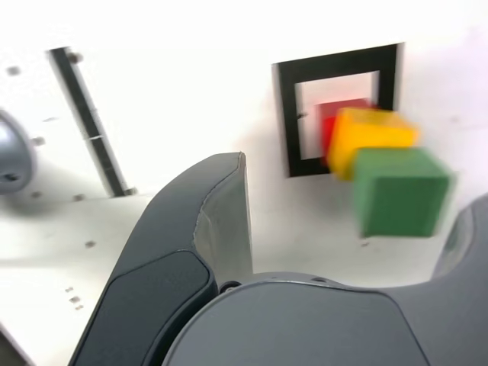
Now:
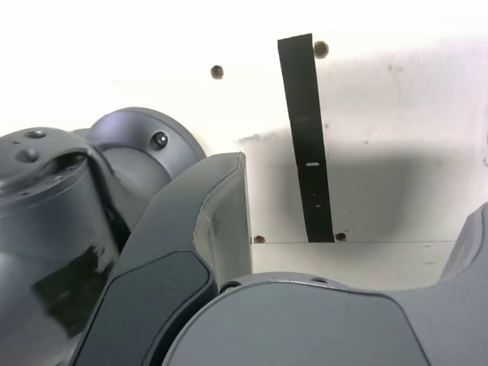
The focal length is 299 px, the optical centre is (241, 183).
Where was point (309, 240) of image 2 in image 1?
[110, 196]
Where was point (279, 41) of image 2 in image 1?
[46, 51]
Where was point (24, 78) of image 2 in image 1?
out of view
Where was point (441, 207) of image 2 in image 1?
[182, 165]
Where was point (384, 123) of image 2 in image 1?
[128, 107]
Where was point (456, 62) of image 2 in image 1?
[154, 68]
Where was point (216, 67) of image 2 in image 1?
[8, 68]
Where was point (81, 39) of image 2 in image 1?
out of view
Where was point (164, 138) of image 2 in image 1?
out of view
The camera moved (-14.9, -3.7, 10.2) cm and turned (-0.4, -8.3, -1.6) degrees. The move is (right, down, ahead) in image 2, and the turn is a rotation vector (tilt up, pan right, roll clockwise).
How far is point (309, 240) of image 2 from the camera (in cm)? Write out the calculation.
In image 1: (110, 196)
Lens distortion: small
Corrected for the turn = (110, 196) rotated by (0.4, 8.3, 1.6) degrees = (159, 190)
Parallax in x = 159 - 309 = -150 px
Pixels from centre = 159 - 241 = -82 px
Depth = (focal length · move right - pixels from centre · move ahead) / parallax = (299 · (-14.9) - (-82) · 10.2) / (-150) = (-4455.1 - (-836.4)) / (-150) = -3618.7 / (-150) = 24.1 cm
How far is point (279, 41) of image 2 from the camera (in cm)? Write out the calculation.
In image 1: (46, 51)
Lens distortion: small
Corrected for the turn = (46, 51) rotated by (0.4, 8.3, 1.6) degrees = (106, 54)
Parallax in x = 106 - 279 = -173 px
Pixels from centre = 106 - 241 = -135 px
Depth = (focal length · move right - pixels from centre · move ahead) / parallax = (299 · (-14.9) - (-135) · 10.2) / (-173) = (-4455.1 - (-1377)) / (-173) = -3078.1 / (-173) = 17.8 cm
